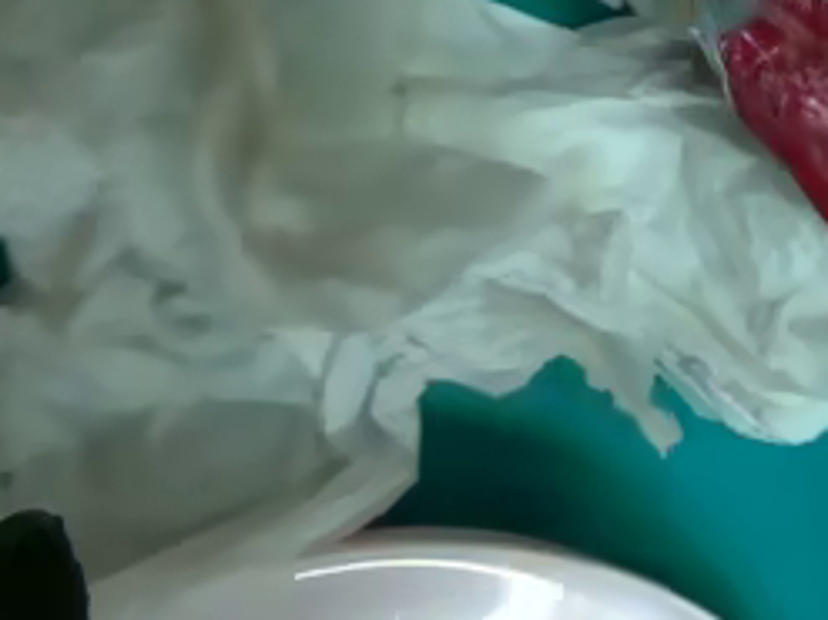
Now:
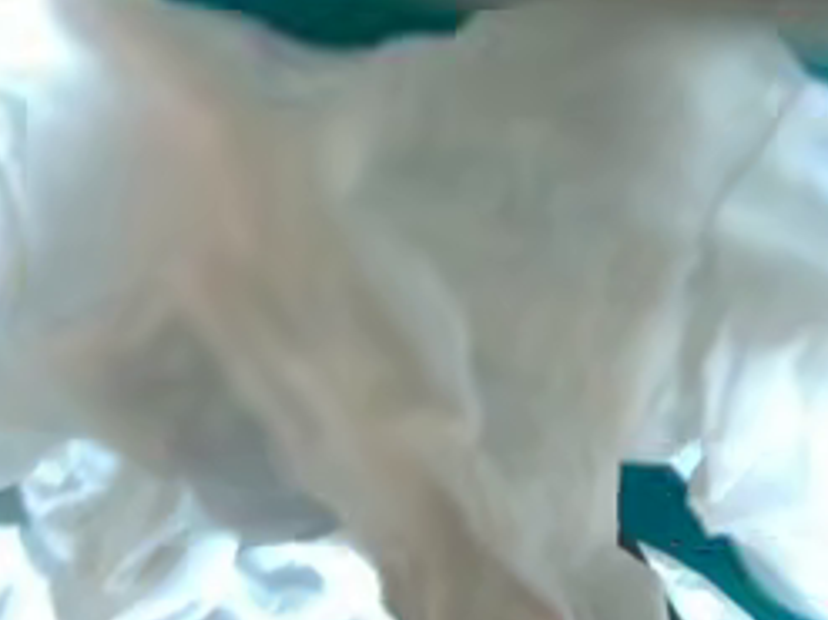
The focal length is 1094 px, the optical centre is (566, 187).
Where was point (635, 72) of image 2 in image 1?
[348, 7]
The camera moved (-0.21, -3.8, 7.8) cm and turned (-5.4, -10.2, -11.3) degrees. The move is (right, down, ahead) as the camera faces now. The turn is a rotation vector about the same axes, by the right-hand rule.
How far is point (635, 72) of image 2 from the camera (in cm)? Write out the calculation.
Same point in image 1: (348, 7)
Lens distortion: small
With the camera's turn undone = (348, 7) rotated by (5.4, 10.2, 11.3) degrees = (592, -117)
Parallax in y = -117 - 72 = -189 px
Pixels from centre = -117 - 187 = -304 px
Depth = (focal length × move down - pixels from centre × move ahead) / parallax = (1094 × (-3.8) - (-304) × 7.8) / (-189) = (-4157.2 - (-2371.2)) / (-189) = -1786 / (-189) = 9.4 cm
